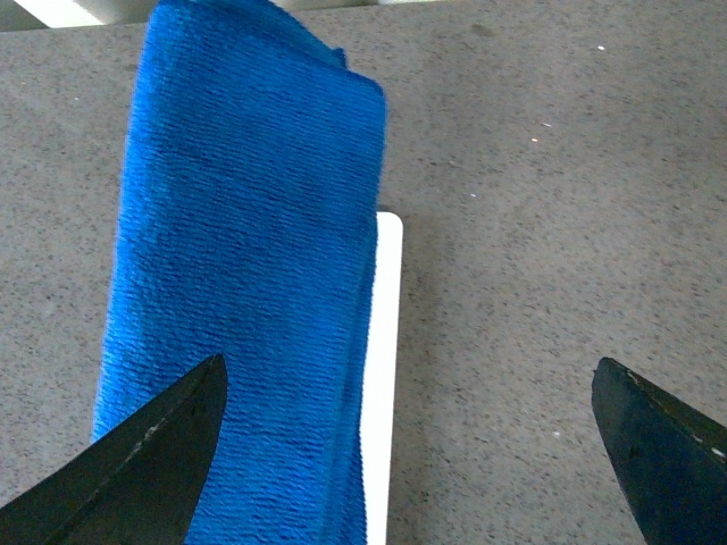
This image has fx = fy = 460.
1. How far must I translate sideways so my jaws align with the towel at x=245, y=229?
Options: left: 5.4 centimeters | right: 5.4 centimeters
left: 5.4 centimeters
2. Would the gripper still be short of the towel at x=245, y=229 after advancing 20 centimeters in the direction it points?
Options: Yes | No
No
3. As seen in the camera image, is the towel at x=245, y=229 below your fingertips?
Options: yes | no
no
